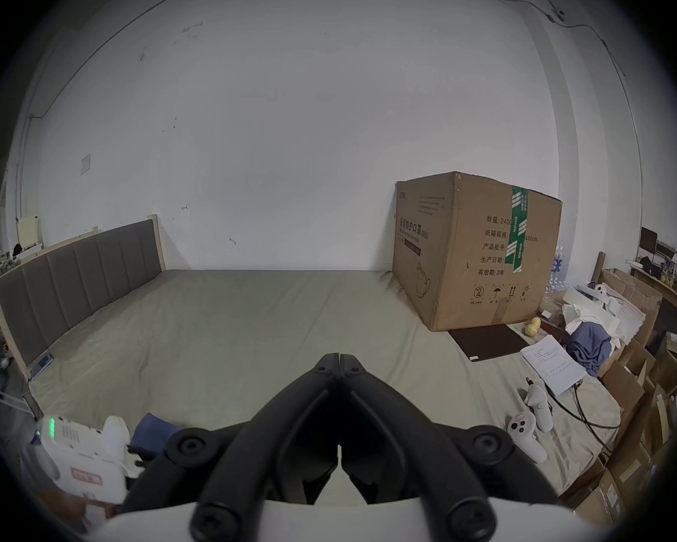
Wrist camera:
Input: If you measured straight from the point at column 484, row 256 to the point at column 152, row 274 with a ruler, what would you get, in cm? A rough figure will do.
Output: Around 170 cm.
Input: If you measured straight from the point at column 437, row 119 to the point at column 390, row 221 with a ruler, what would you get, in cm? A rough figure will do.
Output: Around 67 cm.
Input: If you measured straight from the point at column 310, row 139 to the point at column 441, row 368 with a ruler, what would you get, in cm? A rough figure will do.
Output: Around 114 cm.
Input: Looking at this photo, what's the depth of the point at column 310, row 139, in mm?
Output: Around 976 mm.
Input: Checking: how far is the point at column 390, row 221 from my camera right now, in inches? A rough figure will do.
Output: Around 45 in.
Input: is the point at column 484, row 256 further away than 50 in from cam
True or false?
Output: False.
